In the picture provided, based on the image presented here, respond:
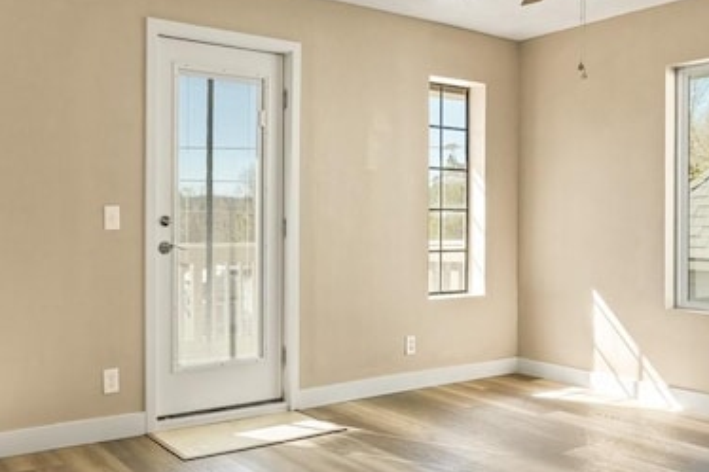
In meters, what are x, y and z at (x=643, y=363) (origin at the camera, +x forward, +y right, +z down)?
(4.99, 1.88, 0.83)

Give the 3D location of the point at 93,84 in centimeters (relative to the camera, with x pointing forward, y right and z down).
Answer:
(355, -135, -79)

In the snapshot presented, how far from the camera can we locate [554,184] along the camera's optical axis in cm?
555

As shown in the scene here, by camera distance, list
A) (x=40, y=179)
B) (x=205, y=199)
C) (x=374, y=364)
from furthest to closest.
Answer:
(x=374, y=364)
(x=205, y=199)
(x=40, y=179)

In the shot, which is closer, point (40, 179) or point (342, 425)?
point (40, 179)

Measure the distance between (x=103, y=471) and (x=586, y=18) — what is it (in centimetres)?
424

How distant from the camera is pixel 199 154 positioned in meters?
4.05

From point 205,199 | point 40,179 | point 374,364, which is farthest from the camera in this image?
point 374,364

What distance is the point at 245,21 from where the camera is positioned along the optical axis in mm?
4141

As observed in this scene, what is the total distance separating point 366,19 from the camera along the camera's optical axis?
15.6ft

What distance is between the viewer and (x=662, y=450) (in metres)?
3.95

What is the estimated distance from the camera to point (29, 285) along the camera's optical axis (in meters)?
3.37

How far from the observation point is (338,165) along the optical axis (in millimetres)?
4650

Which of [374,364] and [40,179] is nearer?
[40,179]

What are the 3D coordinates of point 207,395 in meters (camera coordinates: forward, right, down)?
(4.13, -0.86, 0.93)

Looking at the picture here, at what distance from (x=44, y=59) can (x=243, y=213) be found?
57.2 inches

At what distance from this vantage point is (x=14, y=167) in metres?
3.30

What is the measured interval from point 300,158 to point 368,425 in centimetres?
165

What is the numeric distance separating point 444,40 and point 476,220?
54.1 inches

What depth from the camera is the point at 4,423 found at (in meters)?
3.31

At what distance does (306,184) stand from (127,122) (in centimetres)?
124

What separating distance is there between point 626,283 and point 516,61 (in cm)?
190
